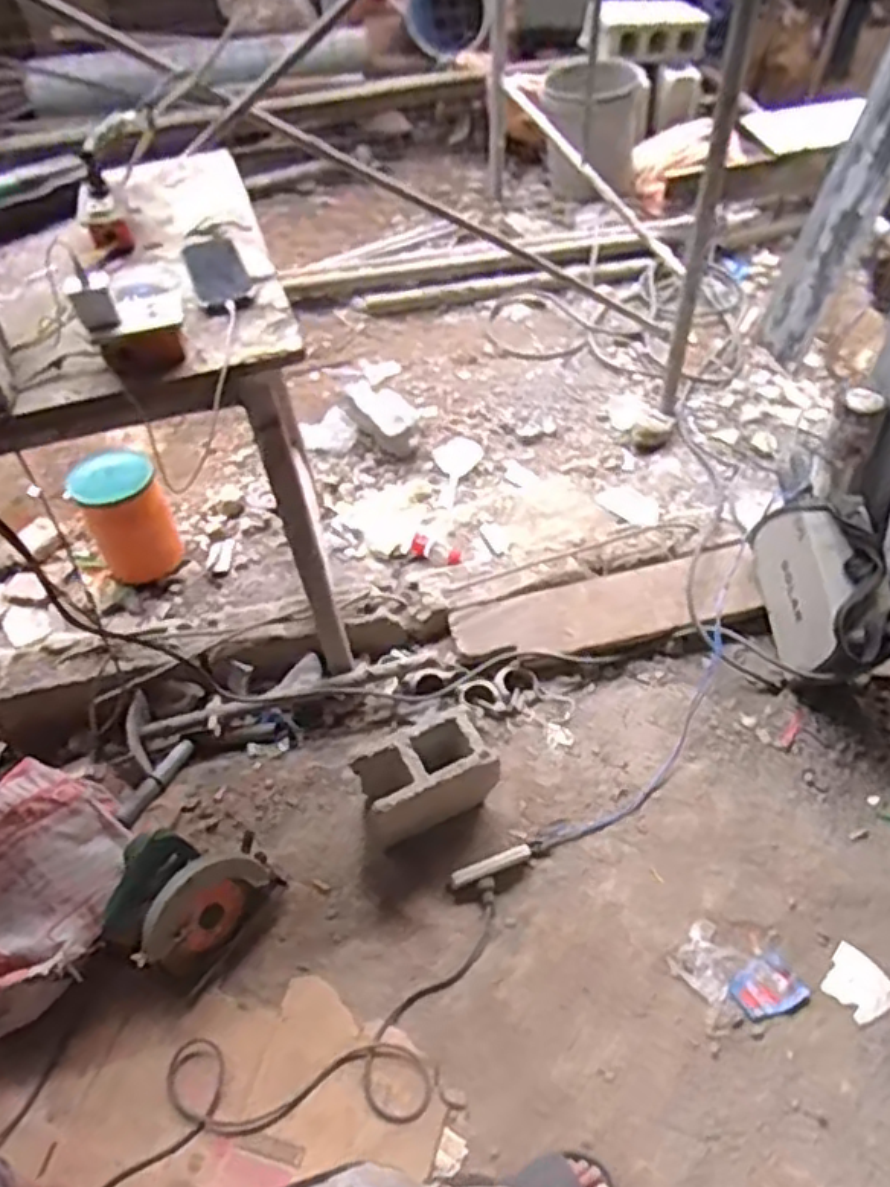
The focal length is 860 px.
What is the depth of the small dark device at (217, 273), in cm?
122.5
